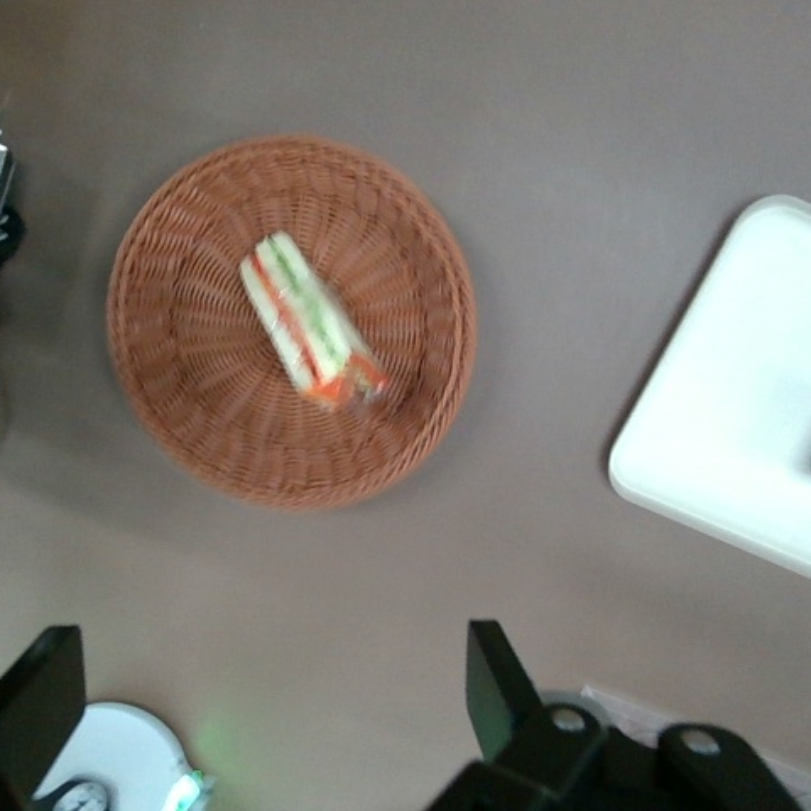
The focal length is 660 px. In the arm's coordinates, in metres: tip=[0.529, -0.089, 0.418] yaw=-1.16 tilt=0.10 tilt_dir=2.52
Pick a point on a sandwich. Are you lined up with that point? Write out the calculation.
Sandwich: pixel (308, 321)
Going straight down, the gripper lands at: (389, 372)
Offset right in the image ≈ -0.054 m
Offset up in the image ≈ 0.050 m
Image right, in the arm's axes = (cos(yaw), sin(yaw)) = (cos(-1.16), sin(-1.16)) = (0.399, -0.917)
Image up, in the arm's axes = (-sin(yaw), cos(yaw)) = (0.917, 0.399)
Move = offset right × image right + offset up × image up = -0.054 × (0.399, -0.917) + 0.050 × (0.917, 0.399) = (0.024, 0.069) m
Target = tip + move = (0.529, -0.089) + (0.024, 0.069) = (0.553, -0.020) m
Length of the move = √(0.024² + 0.069²) = 0.073 m
Lined up (within 0.02 m)? 0.073 ≥ 0.02, so no
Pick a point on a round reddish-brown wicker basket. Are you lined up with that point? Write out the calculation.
Round reddish-brown wicker basket: pixel (183, 421)
Going straight down, the gripper lands at: (389, 372)
Offset right in the image ≈ -0.179 m
Offset up in the image ≈ -0.041 m
Image right, in the arm's axes = (cos(yaw), sin(yaw)) = (cos(-1.16), sin(-1.16)) = (0.399, -0.917)
Image up, in the arm's axes = (-sin(yaw), cos(yaw)) = (0.917, 0.399)
Move = offset right × image right + offset up × image up = -0.179 × (0.399, -0.917) + (-0.041) × (0.917, 0.399) = (-0.109, 0.148) m
Target = tip + move = (0.529, -0.089) + (-0.109, 0.148) = (0.420, 0.059) m
Length of the move = √((-0.109)² + 0.148²) = 0.184 m
Lined up (within 0.02 m)? 0.184 ≥ 0.02, so no
